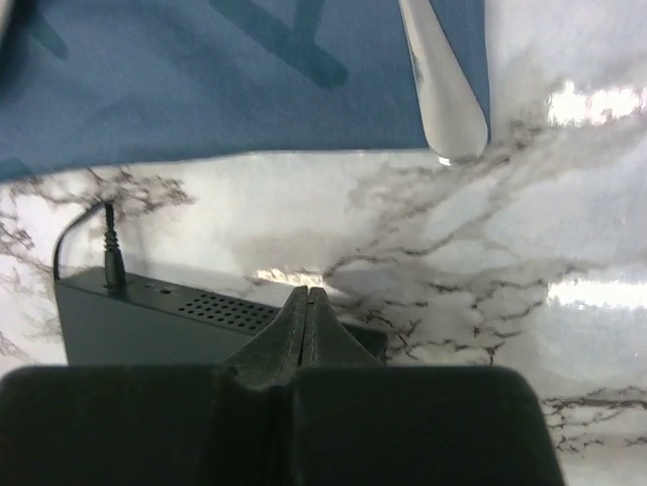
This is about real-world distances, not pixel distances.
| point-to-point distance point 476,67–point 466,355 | 99 mm |
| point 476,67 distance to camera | 116 mm |
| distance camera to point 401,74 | 122 mm |
